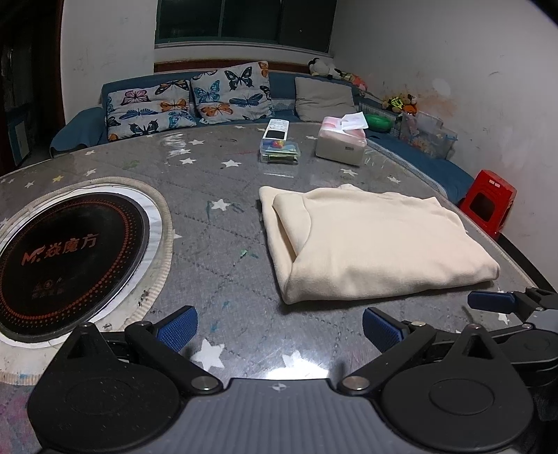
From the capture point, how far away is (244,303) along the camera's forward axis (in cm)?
20.1

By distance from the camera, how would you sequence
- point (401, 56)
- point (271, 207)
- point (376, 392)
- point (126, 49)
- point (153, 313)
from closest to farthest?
point (376, 392) → point (153, 313) → point (271, 207) → point (126, 49) → point (401, 56)

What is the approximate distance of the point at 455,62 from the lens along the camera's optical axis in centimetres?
133.0

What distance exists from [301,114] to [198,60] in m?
1.064

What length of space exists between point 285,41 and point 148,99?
1.886 m

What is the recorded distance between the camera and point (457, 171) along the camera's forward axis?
157.1 cm

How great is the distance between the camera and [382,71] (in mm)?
2038

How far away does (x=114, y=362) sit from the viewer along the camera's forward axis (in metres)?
0.060

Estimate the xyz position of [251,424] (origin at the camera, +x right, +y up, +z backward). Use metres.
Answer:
(-0.006, -0.038, -0.046)

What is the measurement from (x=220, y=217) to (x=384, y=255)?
0.577 feet

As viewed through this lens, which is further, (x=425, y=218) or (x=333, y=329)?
(x=425, y=218)

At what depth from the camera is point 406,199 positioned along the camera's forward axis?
319mm

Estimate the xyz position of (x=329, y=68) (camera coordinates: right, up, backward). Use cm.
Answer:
(46.7, 168.3, -202.7)

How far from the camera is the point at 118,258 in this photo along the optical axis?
0.726ft

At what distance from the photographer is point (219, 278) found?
21.7 centimetres

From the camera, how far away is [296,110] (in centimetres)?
202.2

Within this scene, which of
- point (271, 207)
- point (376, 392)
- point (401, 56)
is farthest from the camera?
point (401, 56)

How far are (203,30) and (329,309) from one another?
9.633 ft

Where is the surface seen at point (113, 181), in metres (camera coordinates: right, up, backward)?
(-0.253, 0.097, -0.324)

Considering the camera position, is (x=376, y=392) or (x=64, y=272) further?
(x=64, y=272)

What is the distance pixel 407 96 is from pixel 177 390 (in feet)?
8.375

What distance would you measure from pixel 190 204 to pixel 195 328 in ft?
0.640

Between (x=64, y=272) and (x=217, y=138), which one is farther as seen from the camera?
(x=217, y=138)
